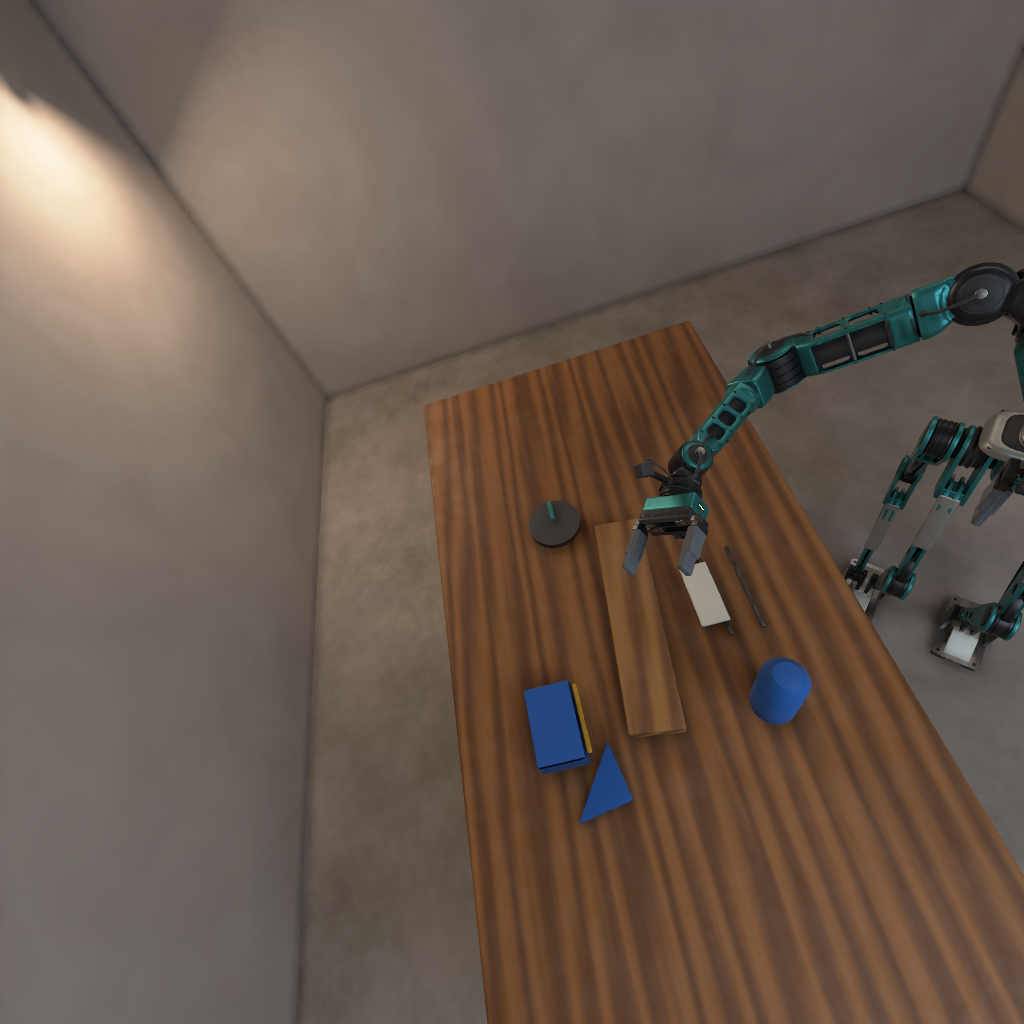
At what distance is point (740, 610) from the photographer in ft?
3.445

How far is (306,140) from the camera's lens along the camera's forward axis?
80.44 inches

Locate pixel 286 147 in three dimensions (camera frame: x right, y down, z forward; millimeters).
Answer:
(-853, -1378, 2050)

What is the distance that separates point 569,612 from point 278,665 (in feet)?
4.130

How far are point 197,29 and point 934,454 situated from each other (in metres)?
2.469

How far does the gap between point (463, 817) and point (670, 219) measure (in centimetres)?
261.8

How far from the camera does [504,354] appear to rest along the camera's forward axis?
2.842 meters

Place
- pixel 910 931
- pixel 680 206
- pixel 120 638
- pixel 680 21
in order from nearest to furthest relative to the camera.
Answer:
pixel 910 931 → pixel 120 638 → pixel 680 21 → pixel 680 206

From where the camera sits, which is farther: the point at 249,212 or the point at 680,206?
the point at 680,206

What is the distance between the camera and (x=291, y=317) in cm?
260.1

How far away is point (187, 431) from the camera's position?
5.860ft

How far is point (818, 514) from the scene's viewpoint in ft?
6.355

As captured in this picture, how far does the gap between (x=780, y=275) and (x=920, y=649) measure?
1.869 m

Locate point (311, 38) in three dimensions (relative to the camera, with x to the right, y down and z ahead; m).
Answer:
(-0.672, -1.586, 1.817)

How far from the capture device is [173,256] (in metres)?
1.990

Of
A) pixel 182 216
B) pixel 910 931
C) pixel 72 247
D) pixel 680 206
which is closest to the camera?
pixel 910 931

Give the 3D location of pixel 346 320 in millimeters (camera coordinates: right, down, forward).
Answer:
(-812, -940, 2662)

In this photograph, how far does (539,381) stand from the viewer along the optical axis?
1.535 m

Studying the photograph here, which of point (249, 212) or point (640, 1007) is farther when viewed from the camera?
point (249, 212)

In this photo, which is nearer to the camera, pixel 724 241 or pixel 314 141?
pixel 314 141

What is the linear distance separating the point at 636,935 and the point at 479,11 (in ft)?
8.406

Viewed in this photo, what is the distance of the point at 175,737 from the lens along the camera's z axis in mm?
1396

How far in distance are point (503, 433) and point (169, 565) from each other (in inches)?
40.24
